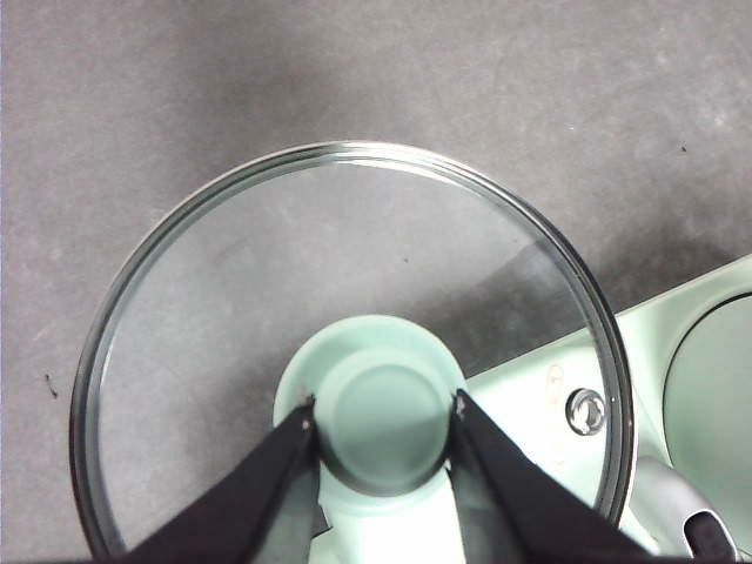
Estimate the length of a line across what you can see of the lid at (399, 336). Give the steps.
Actual span ≈ 14.9 cm
Endpoints: (81, 359), (613, 321)
Apparent span = √((613 − 81)² + (359 − 321)²) = 533 px
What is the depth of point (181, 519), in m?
0.075
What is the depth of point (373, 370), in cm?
10.9
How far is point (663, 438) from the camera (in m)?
0.293
